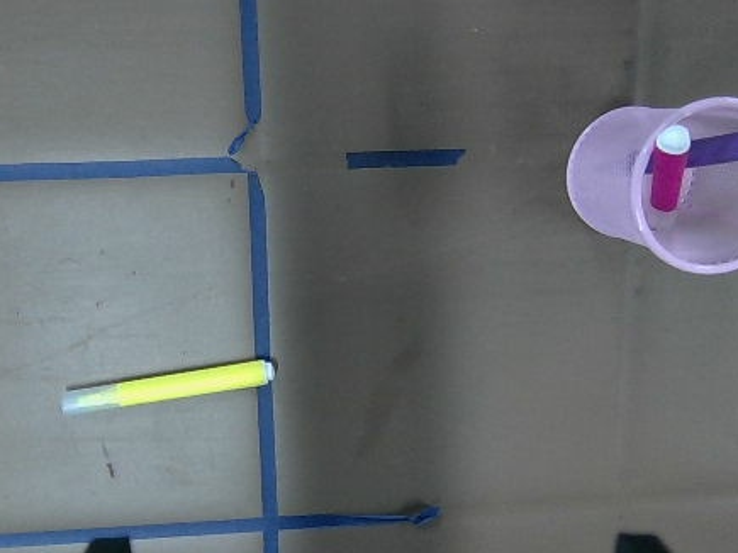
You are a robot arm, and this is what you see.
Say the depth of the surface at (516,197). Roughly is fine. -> 500 mm or so.
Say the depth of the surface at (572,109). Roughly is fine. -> 493 mm or so.
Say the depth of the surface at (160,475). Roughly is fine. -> 509 mm or so.
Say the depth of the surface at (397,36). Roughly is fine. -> 470 mm or so.
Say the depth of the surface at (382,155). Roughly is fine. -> 484 mm or so.
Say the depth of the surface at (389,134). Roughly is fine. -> 482 mm or so.
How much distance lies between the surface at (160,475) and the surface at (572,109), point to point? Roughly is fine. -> ~352 mm
